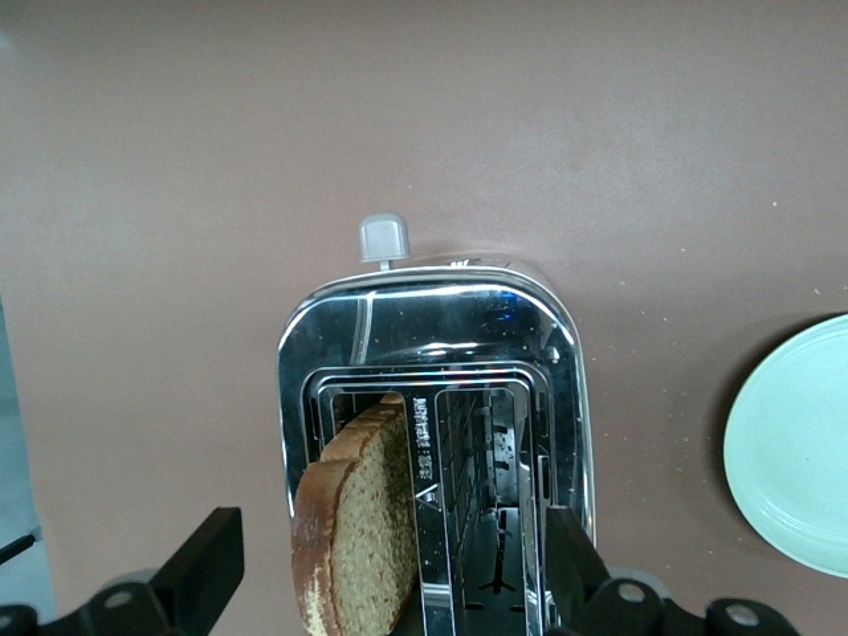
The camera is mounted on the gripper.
(1) Where in 3D space is the bread slice, relative to the camera? Use the camera axes x forward, y left, z up and give the answer in centimetres.
Solution: (22.8, 3.3, -9.8)
(2) With x forward, y left, z up as the camera axes, give the position of the toaster relative to the gripper's fingertips in centimetres.
Solution: (6.7, -2.8, 5.6)
